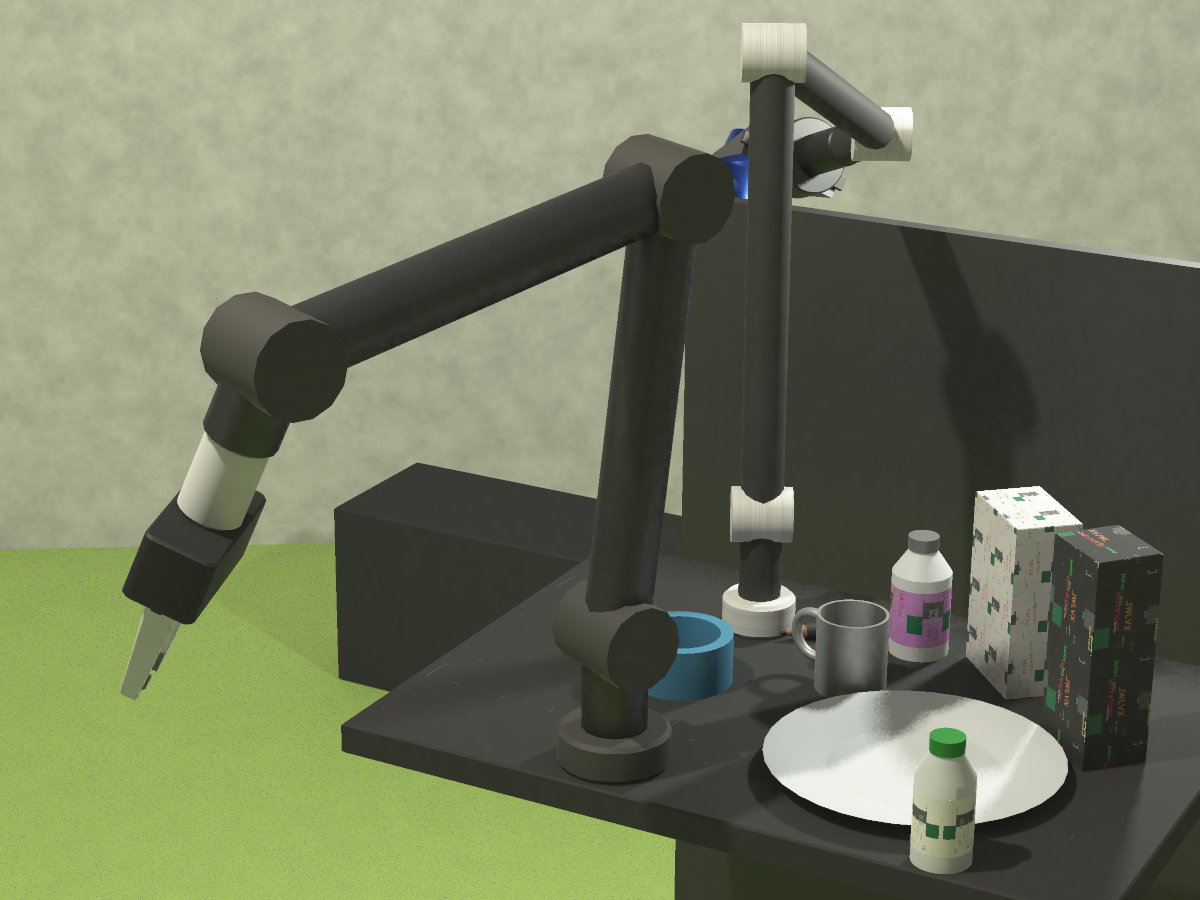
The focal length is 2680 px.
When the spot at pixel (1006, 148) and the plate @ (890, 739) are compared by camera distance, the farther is the spot at pixel (1006, 148).
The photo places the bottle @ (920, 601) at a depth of 8 feet.
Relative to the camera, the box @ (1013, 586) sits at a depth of 8 feet.
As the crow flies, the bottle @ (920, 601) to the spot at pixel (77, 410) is 9 feet.
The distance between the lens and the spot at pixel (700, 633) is 8 feet.
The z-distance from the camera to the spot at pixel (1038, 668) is 8 feet.
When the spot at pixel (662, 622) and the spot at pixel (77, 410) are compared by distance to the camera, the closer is the spot at pixel (662, 622).
